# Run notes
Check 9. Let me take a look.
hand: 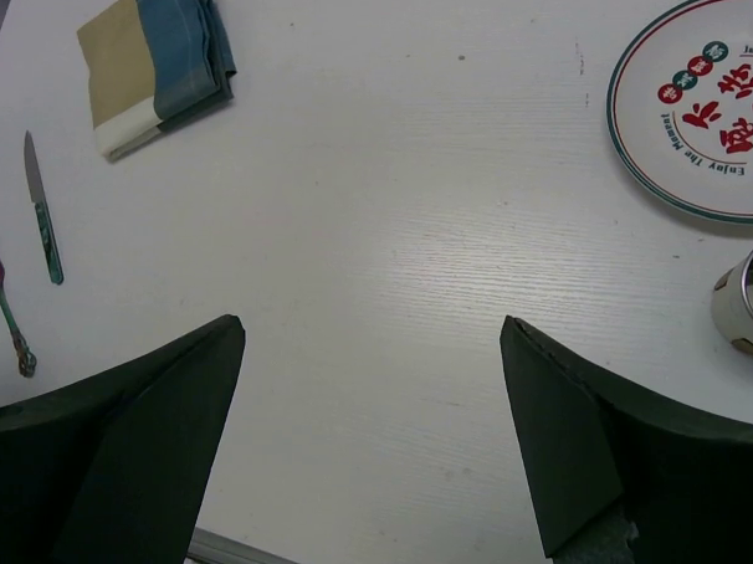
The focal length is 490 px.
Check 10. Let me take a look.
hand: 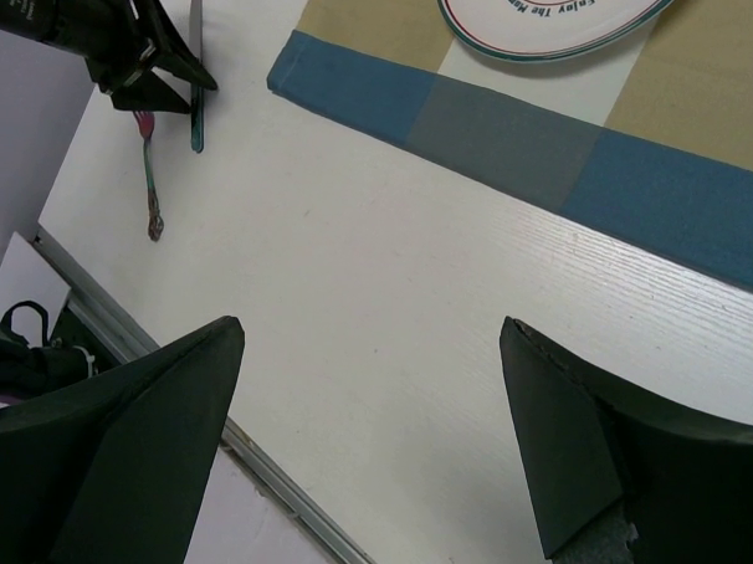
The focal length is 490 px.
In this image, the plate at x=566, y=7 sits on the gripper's right.
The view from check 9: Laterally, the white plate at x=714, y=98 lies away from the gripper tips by 0.267 m to the right.
